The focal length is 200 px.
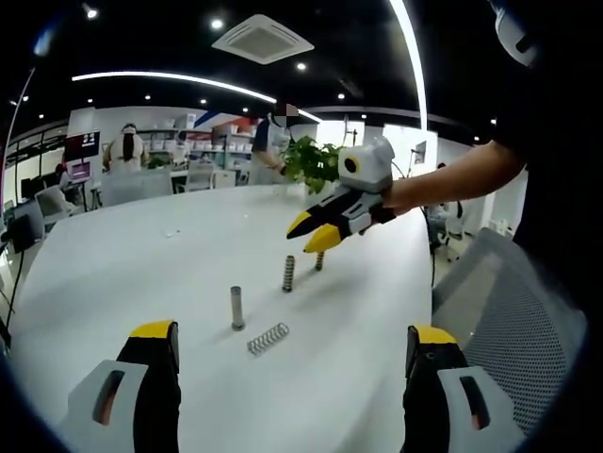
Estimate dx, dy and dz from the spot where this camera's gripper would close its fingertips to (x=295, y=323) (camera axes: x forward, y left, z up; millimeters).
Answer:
(118, 8, -55)

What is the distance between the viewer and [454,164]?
243 mm

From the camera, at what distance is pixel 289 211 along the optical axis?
0.763m

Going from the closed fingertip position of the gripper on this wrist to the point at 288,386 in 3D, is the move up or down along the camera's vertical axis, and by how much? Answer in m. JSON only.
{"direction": "down", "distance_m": 0.086}

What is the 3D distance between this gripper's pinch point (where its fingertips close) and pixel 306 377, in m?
0.094

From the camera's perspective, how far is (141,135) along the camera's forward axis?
2.856 meters

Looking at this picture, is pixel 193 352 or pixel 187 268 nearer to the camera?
pixel 193 352

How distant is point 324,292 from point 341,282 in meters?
0.046

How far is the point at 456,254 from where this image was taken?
2.664m

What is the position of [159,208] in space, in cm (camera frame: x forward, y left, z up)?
(67.9, 57.8, 10.4)

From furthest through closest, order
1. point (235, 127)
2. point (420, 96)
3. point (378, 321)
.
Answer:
point (235, 127) > point (420, 96) > point (378, 321)

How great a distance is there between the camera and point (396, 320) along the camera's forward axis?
0.794 feet

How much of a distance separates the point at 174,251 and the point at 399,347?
439 mm

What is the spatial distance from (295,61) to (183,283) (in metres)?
4.072

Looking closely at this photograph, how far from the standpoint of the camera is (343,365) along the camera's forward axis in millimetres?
174

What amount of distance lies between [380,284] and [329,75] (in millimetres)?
4285

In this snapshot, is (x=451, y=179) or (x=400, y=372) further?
(x=451, y=179)

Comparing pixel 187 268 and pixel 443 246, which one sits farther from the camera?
pixel 443 246

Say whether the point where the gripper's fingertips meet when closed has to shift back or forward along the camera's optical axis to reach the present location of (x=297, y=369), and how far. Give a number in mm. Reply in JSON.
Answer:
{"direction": "forward", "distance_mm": 52}

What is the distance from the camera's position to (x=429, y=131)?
3.715m

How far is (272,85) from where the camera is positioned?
12.144 ft

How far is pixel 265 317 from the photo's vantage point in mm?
237

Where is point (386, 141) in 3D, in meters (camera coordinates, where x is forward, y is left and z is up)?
(0.242, -0.125, 0.131)

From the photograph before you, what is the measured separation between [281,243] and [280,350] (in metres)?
0.300

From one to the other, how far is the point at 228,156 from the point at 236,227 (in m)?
3.849

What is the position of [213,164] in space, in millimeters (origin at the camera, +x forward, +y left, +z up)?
(2705, 1292, 1035)

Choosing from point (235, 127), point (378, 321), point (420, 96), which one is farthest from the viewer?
point (235, 127)
